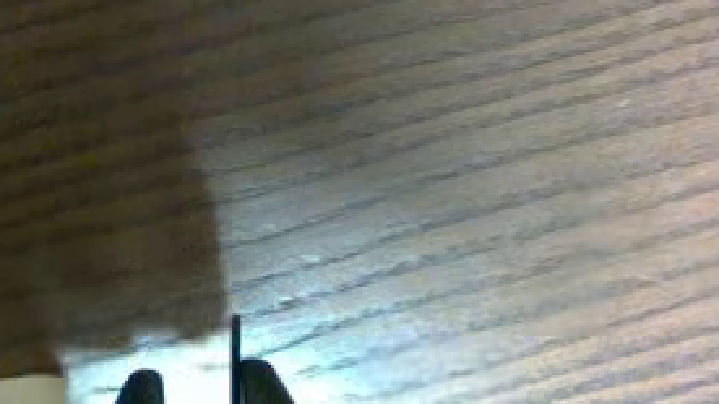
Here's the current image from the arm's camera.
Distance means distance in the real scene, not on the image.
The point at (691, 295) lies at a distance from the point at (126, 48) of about 3.3 inches.
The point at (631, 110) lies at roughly 4.6 inches from the camera.
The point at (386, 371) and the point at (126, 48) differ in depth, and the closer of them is the point at (126, 48).
